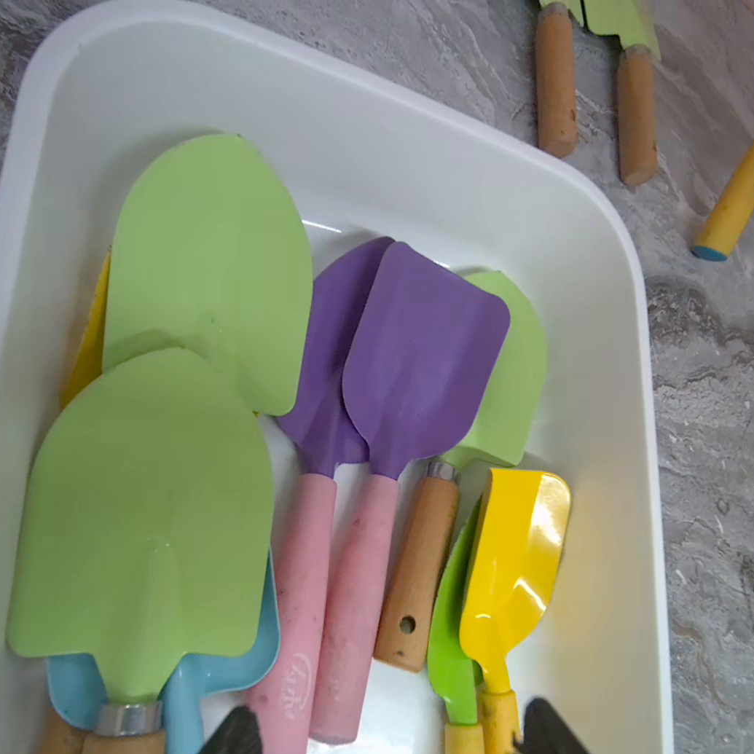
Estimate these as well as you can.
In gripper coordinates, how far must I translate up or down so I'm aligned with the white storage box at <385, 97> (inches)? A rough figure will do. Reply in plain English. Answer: The TCP, moving up or down in the gripper's own frame to center on the white storage box at <385, 97>, needs to go 5 inches up.
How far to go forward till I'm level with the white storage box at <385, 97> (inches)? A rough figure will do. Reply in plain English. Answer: For the fingertips to be even with the white storage box at <385, 97>, the arm must advance 6 inches.
